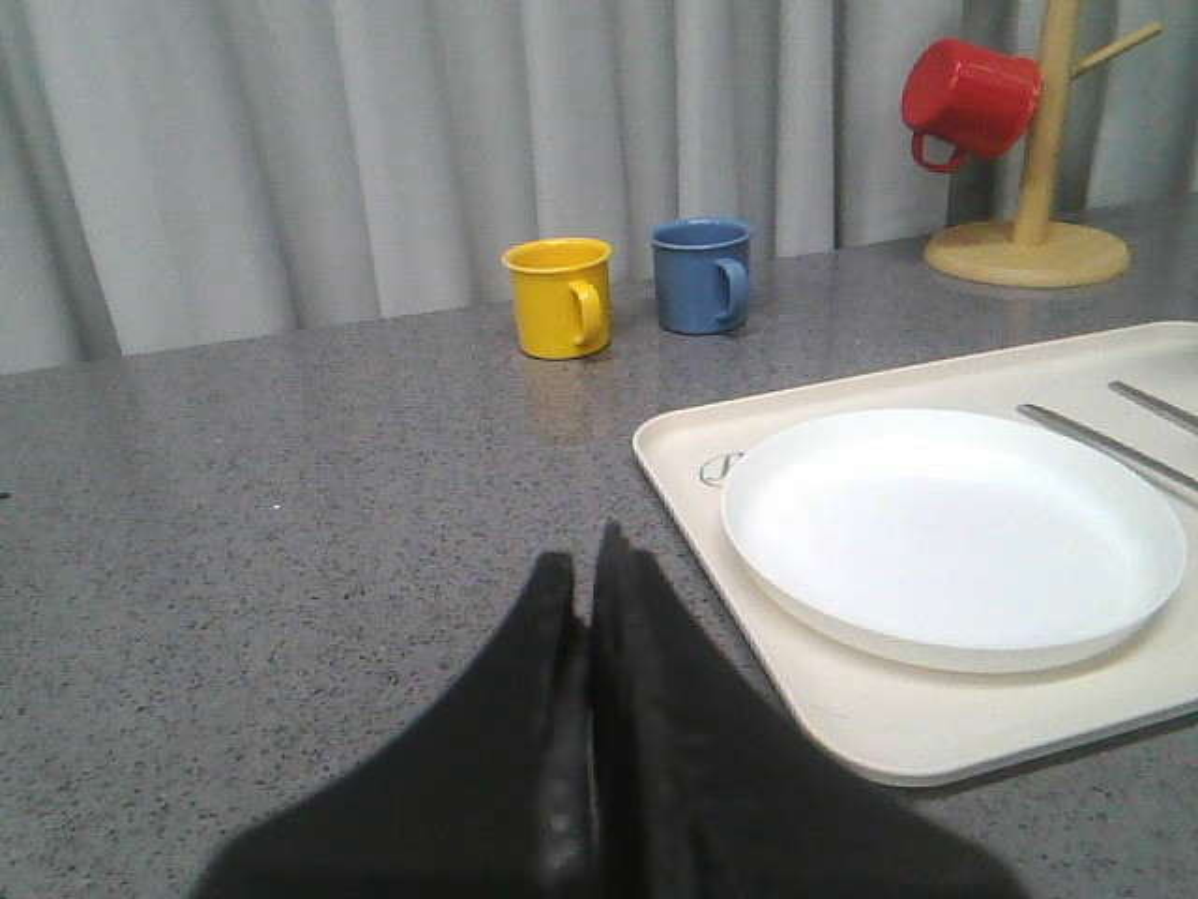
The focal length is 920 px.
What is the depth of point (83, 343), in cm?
72.3
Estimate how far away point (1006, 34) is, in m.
0.79
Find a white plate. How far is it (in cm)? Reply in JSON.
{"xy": [959, 542], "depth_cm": 40.4}
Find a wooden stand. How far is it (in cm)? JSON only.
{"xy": [1030, 251], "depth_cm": 73.2}
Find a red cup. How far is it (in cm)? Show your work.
Position in the image: (970, 94)
Edge pixels: (905, 93), (1026, 127)
Apparent span = √((1026 - 905)² + (127 - 93)²) = 126 px
Physical span ≈ 9.0 cm
Distance = focal length · physical span / apparent span = 920 · 9.0 / 126 = 65.7 cm
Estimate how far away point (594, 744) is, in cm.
10.3
